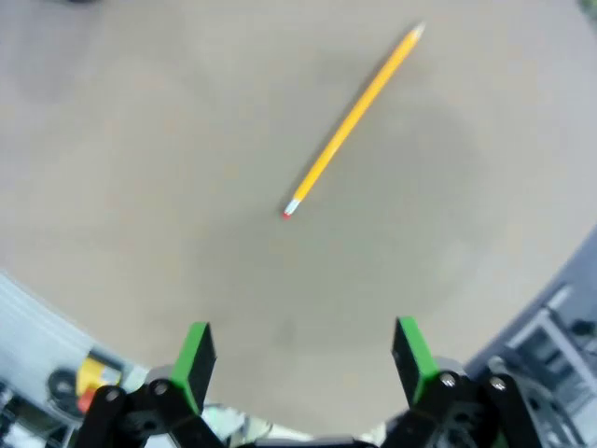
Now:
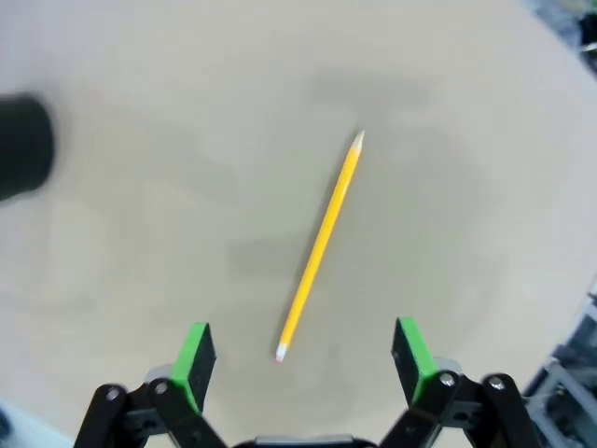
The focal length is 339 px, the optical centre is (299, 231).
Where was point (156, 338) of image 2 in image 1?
[162, 172]
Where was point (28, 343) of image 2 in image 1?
[14, 170]
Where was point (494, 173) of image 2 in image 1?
[519, 101]
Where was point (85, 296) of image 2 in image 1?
[100, 115]
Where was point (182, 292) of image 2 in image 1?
[209, 123]
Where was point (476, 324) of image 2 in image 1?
[474, 241]
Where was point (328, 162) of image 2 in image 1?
[386, 37]
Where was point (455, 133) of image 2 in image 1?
[495, 54]
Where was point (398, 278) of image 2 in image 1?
[419, 165]
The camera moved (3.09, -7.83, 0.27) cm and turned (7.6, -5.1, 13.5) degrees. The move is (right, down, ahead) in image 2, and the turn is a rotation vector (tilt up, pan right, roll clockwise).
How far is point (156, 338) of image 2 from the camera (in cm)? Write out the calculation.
Match in image 1: (162, 172)
Lens distortion: too large to triangulate
Depth by eye ≈ 25.6 cm
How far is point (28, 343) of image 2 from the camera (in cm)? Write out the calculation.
Match in image 1: (14, 170)
Lens distortion: too large to triangulate
Depth by eye ≈ 25.6 cm
